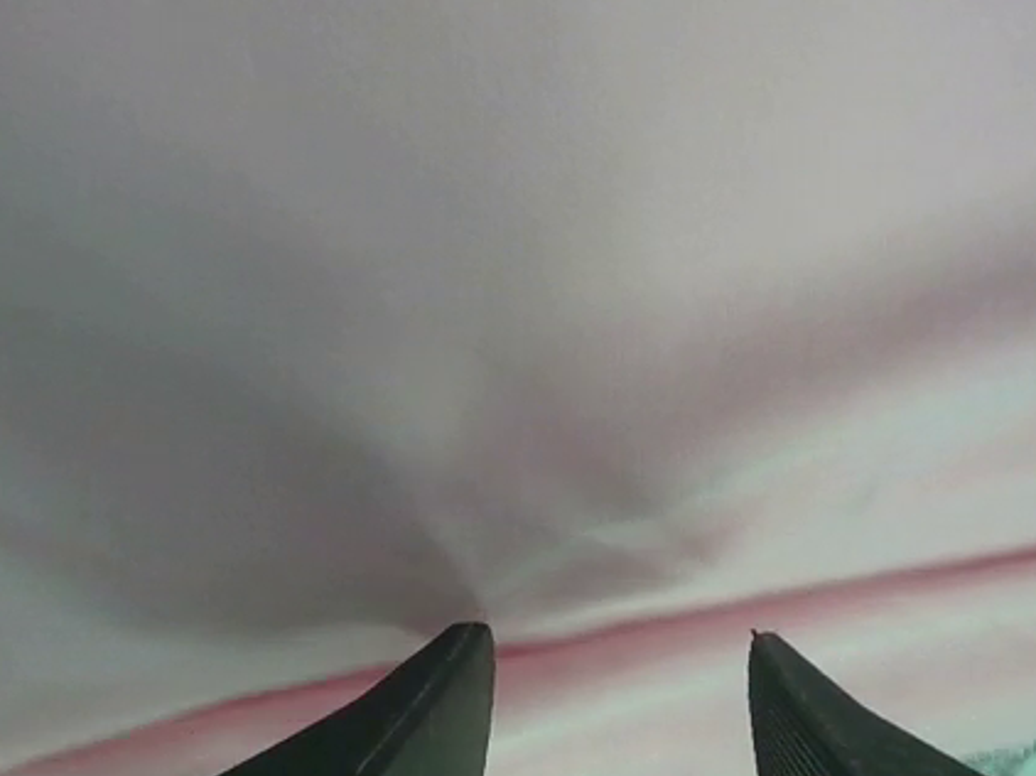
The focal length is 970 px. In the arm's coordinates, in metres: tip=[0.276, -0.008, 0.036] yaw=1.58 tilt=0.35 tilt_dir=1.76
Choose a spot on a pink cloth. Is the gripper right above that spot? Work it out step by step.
Pink cloth: pixel (921, 303)
Spot straight below the gripper: (577, 566)
Error right in the picture ~ 0.054 m
Error up in the picture ~ 0.041 m
Picture right, in the arm's axes = (cos(yaw), sin(yaw)) = (cos(1.58), sin(1.58)) = (-0.009, 1.000)
Picture up, in the arm's axes = (-sin(yaw), cos(yaw)) = (-1.000, -0.009)
Move = error right * picture right + error up * picture up = 0.054 * (-0.009, 1.000) + 0.041 * (-1.000, -0.009) = (-0.041, 0.054) m
New position = tip + move = (0.276, -0.008) + (-0.041, 0.054) = (0.235, 0.046) m
Length of the move = sqrt((-0.041)**2 + 0.054**2) = 0.068 m
Lined up (within 0.02 m)? 0.068 >= 0.02, so no
